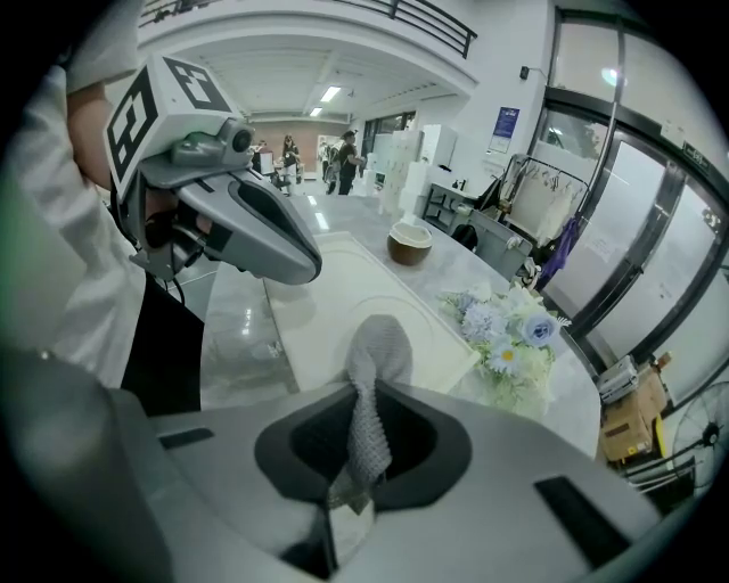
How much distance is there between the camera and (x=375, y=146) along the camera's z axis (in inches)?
145.81

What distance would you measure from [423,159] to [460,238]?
5.529 ft

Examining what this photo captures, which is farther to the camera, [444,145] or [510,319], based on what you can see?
[444,145]

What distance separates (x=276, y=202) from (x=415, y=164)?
10.315 ft

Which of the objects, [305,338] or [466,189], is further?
[466,189]

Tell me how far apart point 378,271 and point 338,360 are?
0.124 metres

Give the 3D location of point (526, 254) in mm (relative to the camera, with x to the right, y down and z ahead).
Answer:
(1621, -423, 1370)

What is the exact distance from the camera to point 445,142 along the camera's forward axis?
2.004 m

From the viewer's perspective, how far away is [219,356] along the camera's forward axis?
6.51 inches

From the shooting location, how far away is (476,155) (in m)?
1.810

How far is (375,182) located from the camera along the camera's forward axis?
365.8cm

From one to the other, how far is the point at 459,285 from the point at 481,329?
167 millimetres

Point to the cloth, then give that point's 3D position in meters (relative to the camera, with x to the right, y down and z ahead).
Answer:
[373, 353], at (0.003, 0.041, 0.117)

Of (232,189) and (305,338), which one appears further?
(305,338)

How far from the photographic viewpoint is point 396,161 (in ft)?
9.020

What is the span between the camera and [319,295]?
0.171m

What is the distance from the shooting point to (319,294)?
0.564ft

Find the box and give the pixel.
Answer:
(330,302)

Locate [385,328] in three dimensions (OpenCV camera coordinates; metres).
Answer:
(0.012, 0.025, 0.127)
